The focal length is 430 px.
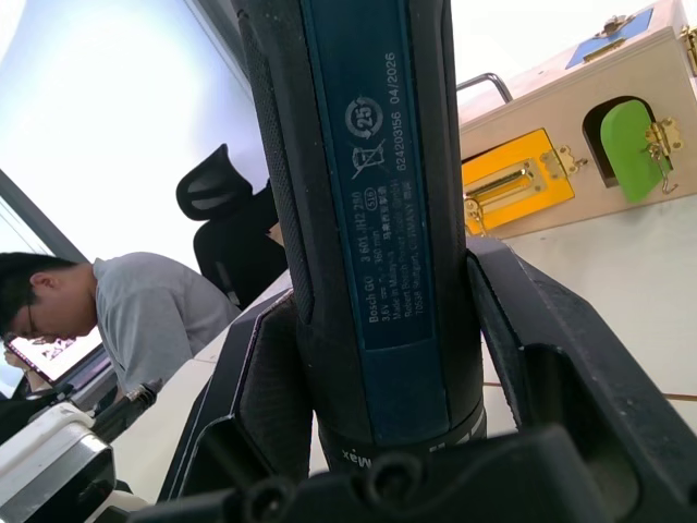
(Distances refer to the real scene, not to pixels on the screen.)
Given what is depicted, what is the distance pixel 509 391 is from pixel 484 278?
0.055 feet

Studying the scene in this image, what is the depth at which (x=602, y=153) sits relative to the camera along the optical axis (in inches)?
13.34

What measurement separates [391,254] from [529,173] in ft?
1.14

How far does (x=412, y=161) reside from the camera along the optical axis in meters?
0.06

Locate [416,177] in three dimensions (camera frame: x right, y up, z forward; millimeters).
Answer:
(10, 12, 63)

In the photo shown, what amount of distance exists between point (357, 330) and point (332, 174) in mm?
25

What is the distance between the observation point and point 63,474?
5.15 inches

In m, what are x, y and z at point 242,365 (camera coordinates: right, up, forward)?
(-0.016, -0.016, 0.065)

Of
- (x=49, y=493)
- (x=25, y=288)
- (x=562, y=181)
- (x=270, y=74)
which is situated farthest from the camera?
(x=25, y=288)

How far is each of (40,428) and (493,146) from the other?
1.174ft

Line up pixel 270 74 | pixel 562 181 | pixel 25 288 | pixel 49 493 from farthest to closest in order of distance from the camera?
pixel 25 288
pixel 562 181
pixel 49 493
pixel 270 74

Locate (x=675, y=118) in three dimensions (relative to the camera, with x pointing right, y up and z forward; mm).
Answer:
(240, 103, 309)

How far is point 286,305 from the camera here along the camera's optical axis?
0.08m

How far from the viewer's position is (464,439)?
80 millimetres

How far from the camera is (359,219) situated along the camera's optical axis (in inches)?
2.47

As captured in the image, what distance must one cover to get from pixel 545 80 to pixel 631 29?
7.0cm

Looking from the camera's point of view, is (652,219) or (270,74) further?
(652,219)

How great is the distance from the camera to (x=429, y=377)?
0.238ft

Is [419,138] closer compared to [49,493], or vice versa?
[419,138]

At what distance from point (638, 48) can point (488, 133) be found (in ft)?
0.38

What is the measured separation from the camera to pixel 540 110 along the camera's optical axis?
13.39 inches

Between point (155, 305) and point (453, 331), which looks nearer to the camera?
point (453, 331)

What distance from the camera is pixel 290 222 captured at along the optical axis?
0.07 m
